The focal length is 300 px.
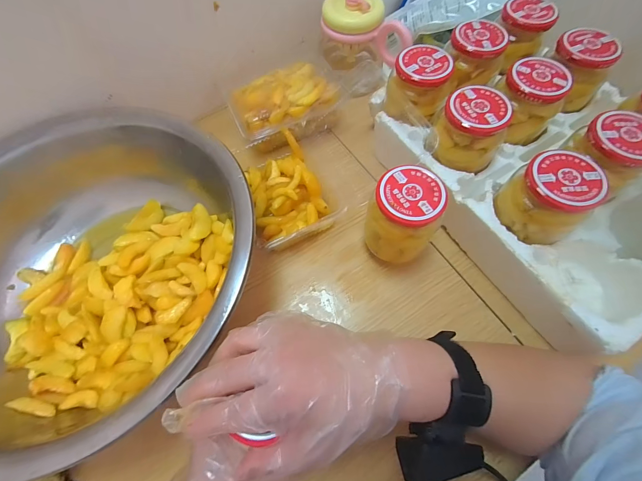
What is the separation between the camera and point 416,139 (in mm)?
383

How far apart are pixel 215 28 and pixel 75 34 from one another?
0.219 metres

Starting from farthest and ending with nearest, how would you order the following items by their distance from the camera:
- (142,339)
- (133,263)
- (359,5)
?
1. (359,5)
2. (133,263)
3. (142,339)

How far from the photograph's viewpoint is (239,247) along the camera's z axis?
29.4 cm

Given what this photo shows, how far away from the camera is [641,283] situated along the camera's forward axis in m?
0.304

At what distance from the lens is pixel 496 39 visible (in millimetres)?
378

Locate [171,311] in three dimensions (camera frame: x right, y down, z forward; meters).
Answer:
(-0.169, 0.081, 0.339)

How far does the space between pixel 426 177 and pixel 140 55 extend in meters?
0.521

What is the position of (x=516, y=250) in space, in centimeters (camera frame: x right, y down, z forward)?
(21.2, 1.1, 32.0)

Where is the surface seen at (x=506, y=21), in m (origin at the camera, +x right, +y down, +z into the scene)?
(0.261, -0.308, 0.413)

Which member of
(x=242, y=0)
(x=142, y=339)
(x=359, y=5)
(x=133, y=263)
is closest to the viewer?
(x=142, y=339)

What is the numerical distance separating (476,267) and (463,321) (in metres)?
0.076

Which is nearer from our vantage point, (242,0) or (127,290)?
(127,290)

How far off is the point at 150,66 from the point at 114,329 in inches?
17.46

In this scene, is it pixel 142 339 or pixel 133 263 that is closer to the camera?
pixel 142 339

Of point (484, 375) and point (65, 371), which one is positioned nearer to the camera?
point (484, 375)

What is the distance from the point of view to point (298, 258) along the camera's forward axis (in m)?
0.406

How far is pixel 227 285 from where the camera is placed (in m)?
0.282

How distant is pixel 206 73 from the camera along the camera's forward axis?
22.23 inches

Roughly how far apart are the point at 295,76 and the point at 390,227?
29.1 cm

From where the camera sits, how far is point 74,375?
33.4 centimetres

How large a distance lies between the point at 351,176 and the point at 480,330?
27.7 centimetres

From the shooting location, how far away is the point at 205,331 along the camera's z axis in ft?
0.876
